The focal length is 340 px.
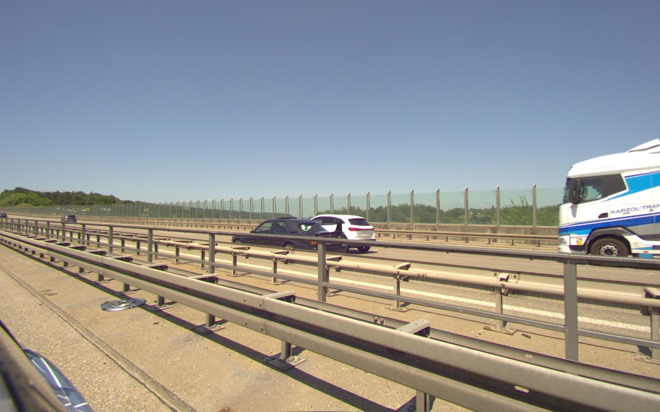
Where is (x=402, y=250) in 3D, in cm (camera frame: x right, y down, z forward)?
(176, 101, 780)

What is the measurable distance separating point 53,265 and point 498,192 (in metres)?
22.3

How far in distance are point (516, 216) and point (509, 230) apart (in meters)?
5.91

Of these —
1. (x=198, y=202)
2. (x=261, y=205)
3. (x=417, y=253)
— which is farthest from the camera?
(x=198, y=202)

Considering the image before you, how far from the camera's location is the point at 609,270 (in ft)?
32.8

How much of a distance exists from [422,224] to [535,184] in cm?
1633

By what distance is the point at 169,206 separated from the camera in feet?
171

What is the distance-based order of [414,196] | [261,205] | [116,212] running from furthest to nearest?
1. [116,212]
2. [261,205]
3. [414,196]

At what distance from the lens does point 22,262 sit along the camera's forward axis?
30.6 feet

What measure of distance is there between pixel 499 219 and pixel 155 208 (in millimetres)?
51315

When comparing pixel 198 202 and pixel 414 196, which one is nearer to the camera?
pixel 414 196

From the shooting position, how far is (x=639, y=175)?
11001mm

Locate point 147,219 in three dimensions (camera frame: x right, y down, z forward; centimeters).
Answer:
(-2956, 239, 5733)

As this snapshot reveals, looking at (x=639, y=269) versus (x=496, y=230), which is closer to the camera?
(x=639, y=269)

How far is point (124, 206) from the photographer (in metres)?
65.6

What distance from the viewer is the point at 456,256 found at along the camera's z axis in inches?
281

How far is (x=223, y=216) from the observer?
42997 millimetres

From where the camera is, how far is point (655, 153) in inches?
427

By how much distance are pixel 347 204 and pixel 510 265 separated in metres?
19.5

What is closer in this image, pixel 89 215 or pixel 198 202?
pixel 198 202

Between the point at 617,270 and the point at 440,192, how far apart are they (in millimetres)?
14621

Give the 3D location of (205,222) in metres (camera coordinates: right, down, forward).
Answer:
(-15.69, 2.23, 44.94)

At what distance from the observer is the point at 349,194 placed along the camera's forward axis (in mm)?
29824
